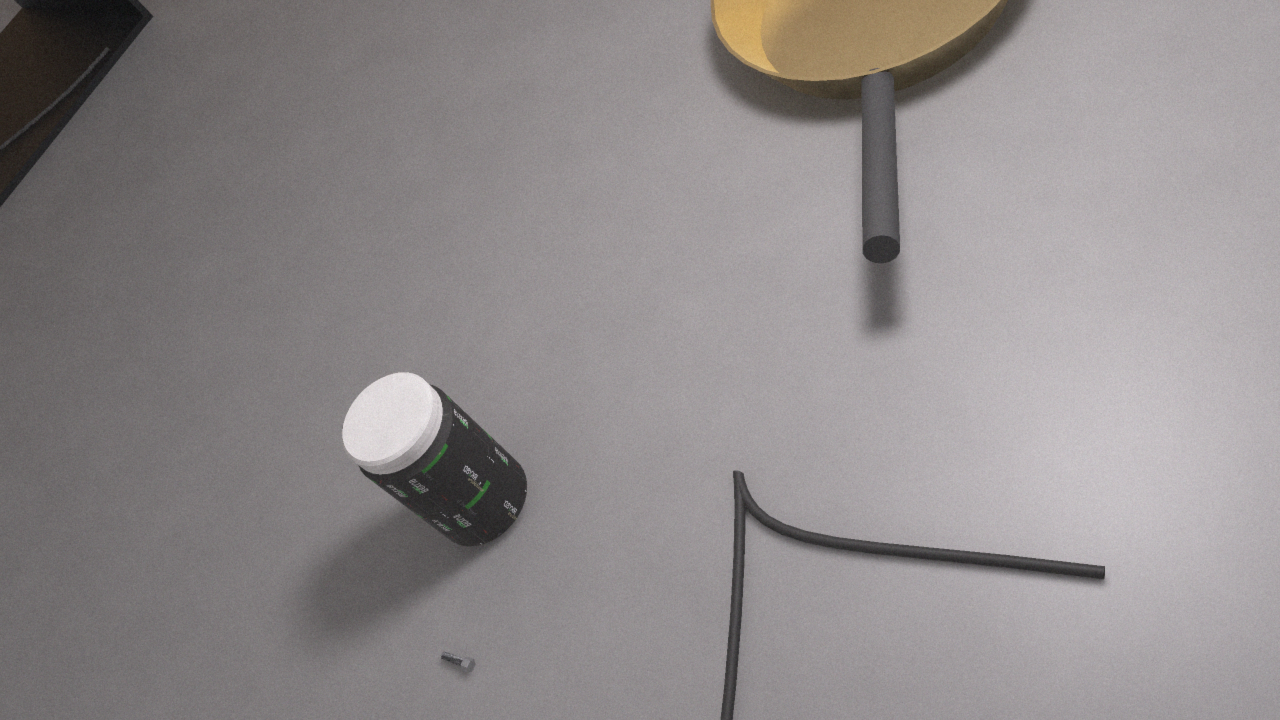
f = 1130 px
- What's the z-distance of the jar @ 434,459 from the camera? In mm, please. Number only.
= 657
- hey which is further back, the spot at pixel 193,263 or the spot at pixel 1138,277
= spot at pixel 193,263
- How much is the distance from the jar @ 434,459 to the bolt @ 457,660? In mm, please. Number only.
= 132
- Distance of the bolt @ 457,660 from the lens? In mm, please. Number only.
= 693
